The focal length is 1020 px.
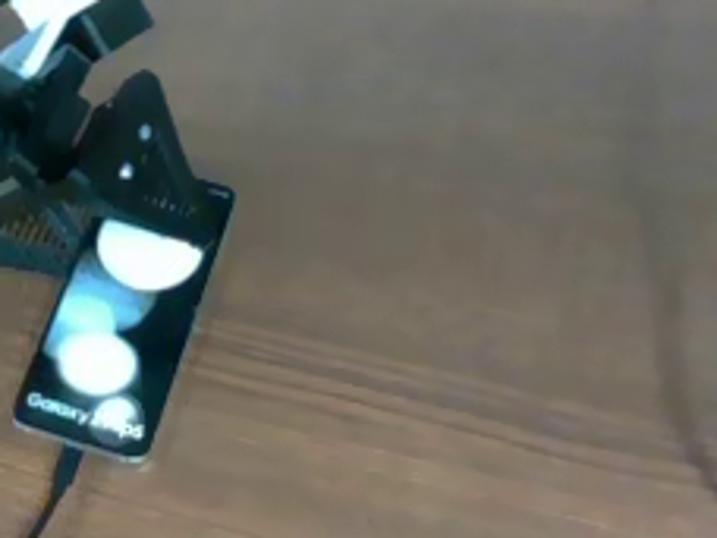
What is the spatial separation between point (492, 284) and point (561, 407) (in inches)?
2.85

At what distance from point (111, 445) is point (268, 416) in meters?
0.078

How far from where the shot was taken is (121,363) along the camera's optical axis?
0.506 meters

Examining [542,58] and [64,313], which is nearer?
[64,313]

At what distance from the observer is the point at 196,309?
527 mm

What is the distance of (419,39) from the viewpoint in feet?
2.070

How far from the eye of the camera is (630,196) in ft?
1.850

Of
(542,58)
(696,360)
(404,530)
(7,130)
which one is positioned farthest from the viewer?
(542,58)

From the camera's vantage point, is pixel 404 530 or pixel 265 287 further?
pixel 265 287

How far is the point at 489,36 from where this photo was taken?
630 mm

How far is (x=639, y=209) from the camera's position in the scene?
559 mm

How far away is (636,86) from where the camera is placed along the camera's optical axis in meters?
0.605

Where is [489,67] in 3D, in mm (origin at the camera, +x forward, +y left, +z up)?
(616, -67, 111)

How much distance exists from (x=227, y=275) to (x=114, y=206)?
12.1 centimetres

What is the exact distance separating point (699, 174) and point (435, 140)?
0.130 metres

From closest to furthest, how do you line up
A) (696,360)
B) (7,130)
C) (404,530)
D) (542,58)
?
(7,130), (404,530), (696,360), (542,58)

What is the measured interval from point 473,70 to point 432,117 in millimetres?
40

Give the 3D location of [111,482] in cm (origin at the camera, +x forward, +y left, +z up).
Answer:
(47.3, 11.7, -10.2)

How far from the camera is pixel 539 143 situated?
58.4 cm

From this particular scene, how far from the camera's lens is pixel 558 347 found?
1.689ft

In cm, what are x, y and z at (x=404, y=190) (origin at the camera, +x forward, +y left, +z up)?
(56.9, -2.0, 4.1)

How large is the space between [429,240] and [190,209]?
14.2 centimetres

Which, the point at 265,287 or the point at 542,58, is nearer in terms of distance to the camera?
the point at 265,287
